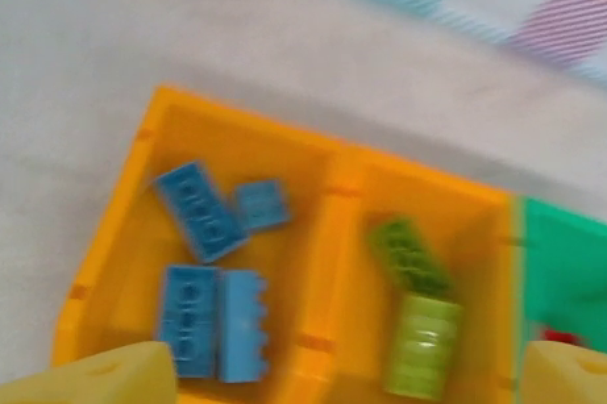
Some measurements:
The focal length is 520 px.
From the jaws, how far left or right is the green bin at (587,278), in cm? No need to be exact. 20 to the right
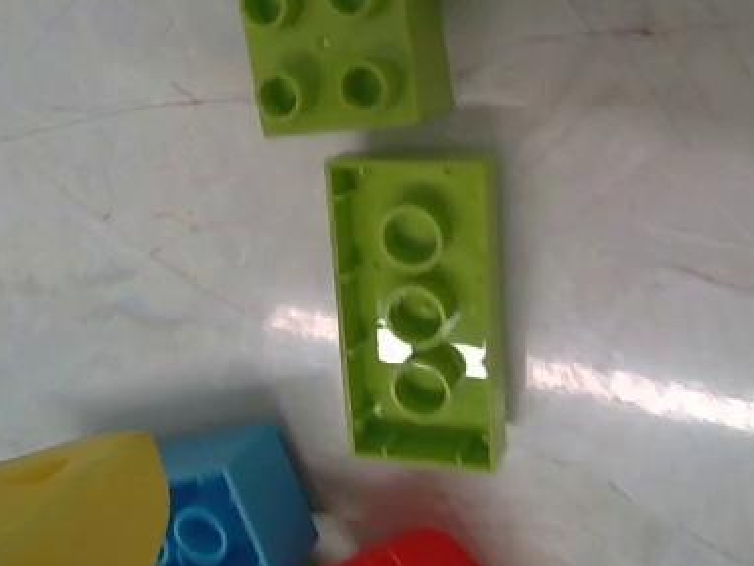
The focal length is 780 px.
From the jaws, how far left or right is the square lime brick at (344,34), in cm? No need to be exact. 3 to the left
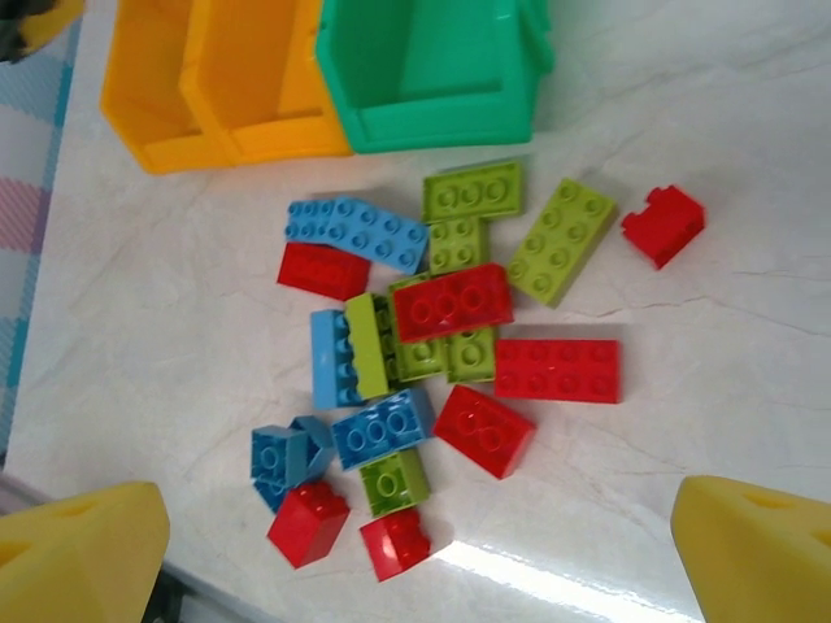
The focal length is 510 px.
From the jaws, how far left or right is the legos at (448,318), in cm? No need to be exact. 2 to the right
